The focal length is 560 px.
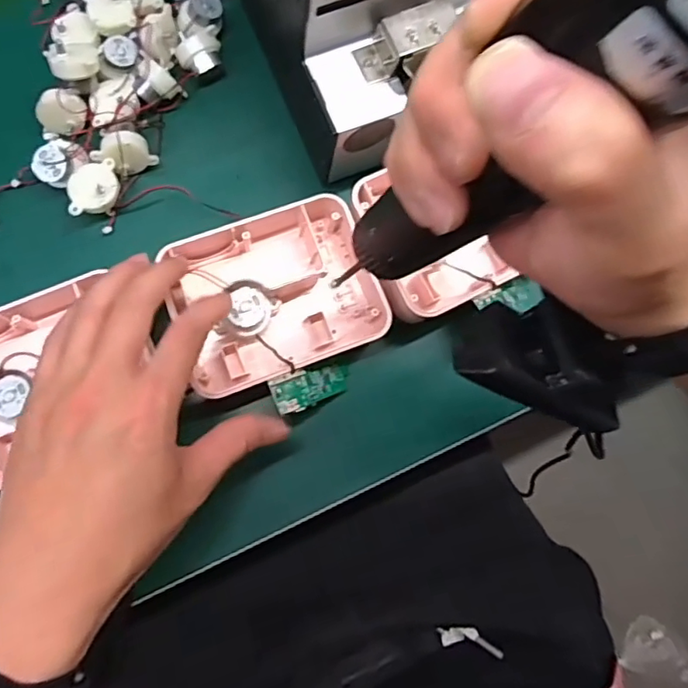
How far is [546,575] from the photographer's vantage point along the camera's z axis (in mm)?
521

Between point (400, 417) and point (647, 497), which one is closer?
point (400, 417)

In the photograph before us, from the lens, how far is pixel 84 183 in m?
0.345

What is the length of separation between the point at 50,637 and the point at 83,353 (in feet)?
0.367

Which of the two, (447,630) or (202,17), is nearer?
(202,17)

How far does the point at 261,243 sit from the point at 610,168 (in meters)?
0.287

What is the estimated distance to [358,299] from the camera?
0.382 metres

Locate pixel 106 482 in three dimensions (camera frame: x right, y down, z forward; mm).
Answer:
(-101, 56, 233)

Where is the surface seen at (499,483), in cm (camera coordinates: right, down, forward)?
(13.4, 12.0, 55.3)

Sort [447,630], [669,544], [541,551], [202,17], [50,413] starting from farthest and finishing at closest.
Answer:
[669,544] > [541,551] > [447,630] > [202,17] > [50,413]

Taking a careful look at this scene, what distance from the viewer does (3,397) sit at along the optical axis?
31.1cm

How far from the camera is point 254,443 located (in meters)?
0.298

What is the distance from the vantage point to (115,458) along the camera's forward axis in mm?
237

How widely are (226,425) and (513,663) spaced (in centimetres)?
26.8

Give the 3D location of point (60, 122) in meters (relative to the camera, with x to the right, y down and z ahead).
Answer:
(-0.203, -0.157, 0.355)

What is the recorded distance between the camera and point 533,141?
0.112m

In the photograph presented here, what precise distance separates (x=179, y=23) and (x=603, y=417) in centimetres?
37.1

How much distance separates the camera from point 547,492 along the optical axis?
1178 mm

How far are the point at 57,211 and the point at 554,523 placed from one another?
1.080 m

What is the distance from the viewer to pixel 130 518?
23.6 cm

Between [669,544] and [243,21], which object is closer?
[243,21]

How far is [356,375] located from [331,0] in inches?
9.13

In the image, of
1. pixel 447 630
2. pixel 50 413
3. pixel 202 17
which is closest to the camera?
pixel 50 413
